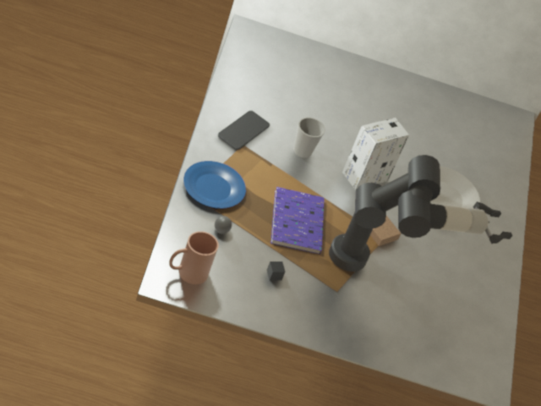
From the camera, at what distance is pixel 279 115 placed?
3788mm

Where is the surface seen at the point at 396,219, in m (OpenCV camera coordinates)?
(0.319, 0.042, 3.636)

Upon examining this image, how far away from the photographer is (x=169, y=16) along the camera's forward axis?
5271 millimetres

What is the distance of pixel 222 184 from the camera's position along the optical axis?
11.657 ft

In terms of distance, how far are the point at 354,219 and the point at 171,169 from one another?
1.50m

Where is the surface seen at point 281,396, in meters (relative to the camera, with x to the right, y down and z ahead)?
(0.034, 0.567, 4.234)

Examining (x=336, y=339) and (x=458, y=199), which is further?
(x=458, y=199)

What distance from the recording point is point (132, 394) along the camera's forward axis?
410.3 centimetres

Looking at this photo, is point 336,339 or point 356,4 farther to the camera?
point 356,4

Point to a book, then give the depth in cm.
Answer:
[297,221], 351.9 cm

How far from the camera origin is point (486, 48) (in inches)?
155.39

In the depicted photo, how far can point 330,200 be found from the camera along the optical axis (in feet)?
11.88

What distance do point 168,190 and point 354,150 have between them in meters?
1.18

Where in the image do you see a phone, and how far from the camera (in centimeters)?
(243, 129), 370.0 centimeters

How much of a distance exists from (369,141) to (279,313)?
0.52 meters

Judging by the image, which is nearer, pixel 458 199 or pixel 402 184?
pixel 402 184

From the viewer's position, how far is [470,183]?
12.365ft

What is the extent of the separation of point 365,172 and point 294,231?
0.27m

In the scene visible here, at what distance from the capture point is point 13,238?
14.363 ft
